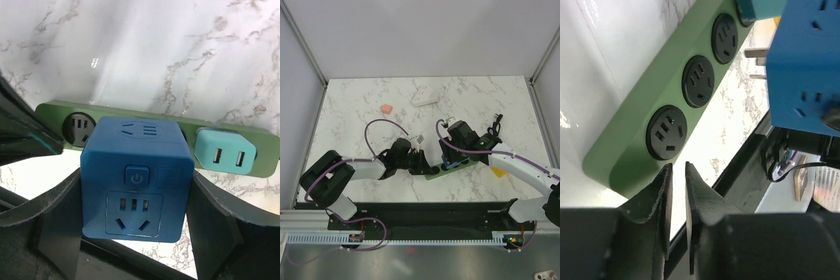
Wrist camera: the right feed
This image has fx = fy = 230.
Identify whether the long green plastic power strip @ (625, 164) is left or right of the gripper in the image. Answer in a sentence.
To bring the tool in line with the long green plastic power strip @ (625, 164), nudge it left.
